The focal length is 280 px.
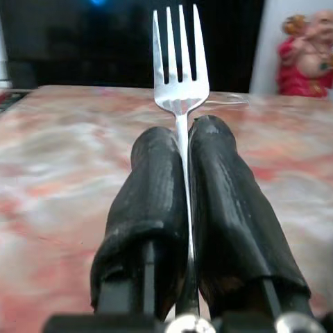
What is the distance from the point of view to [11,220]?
10.60 inches

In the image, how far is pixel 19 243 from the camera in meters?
0.243

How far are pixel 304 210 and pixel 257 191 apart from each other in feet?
0.932

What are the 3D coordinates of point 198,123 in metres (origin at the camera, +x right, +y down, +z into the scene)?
(0.011, -0.014, 0.094)

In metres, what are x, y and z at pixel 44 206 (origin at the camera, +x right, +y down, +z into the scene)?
(-0.128, 0.042, 0.294)

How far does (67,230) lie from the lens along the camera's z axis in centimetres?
26.3

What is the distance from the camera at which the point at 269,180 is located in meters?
0.375

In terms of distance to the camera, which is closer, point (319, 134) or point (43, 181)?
point (43, 181)

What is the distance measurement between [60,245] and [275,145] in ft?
1.272

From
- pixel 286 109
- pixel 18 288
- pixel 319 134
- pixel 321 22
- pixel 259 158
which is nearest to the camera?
pixel 18 288

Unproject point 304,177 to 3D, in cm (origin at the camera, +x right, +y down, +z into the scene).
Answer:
(19.3, 1.6, 38.6)

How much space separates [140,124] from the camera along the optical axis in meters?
0.546

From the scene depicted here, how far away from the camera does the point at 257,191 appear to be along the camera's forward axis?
71 millimetres

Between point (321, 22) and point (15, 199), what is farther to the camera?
point (321, 22)

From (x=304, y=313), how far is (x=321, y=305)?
0.594 ft

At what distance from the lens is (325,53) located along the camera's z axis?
1259mm

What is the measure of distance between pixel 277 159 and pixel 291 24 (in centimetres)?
109.3

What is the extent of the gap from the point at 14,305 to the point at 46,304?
0.021 meters

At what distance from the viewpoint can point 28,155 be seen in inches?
15.70

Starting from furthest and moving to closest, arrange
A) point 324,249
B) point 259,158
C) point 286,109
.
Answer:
point 286,109 > point 259,158 > point 324,249

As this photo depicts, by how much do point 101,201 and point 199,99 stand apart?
0.733 ft

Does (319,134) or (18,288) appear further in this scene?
(319,134)

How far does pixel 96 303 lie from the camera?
67mm
